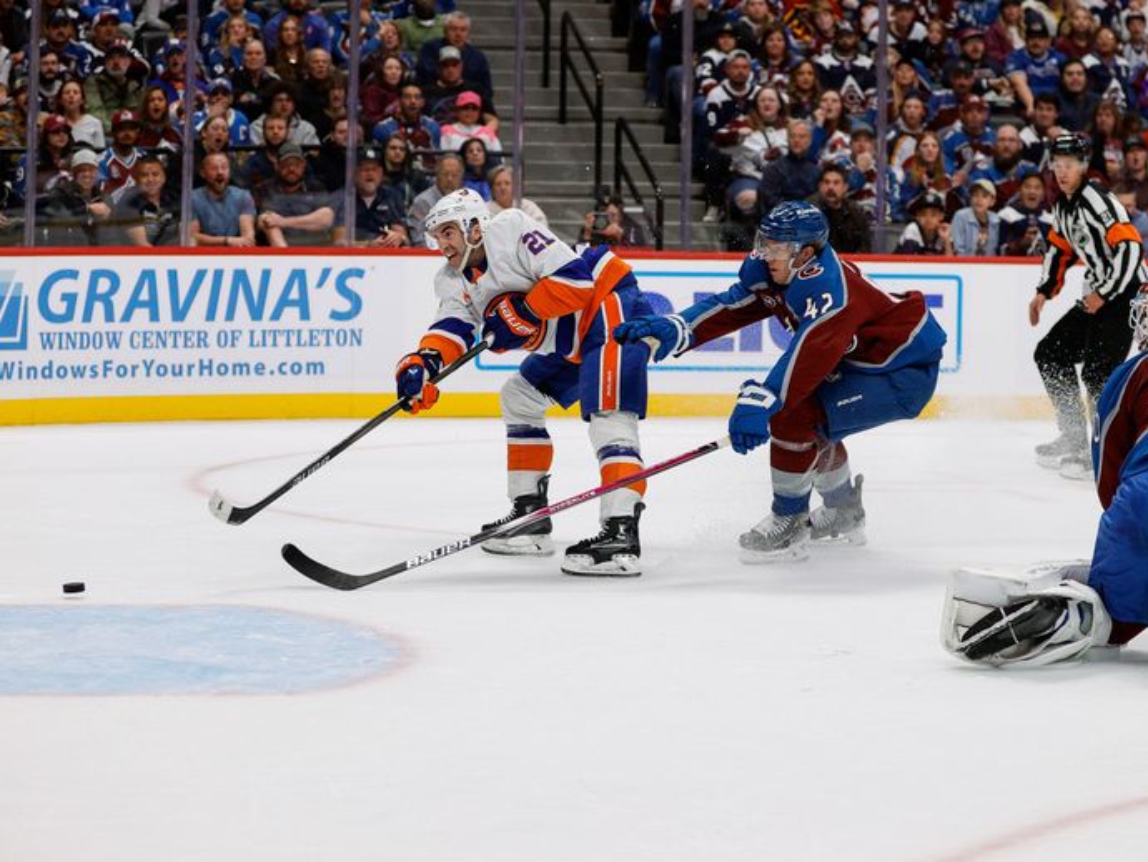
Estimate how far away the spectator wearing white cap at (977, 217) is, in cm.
1959.4
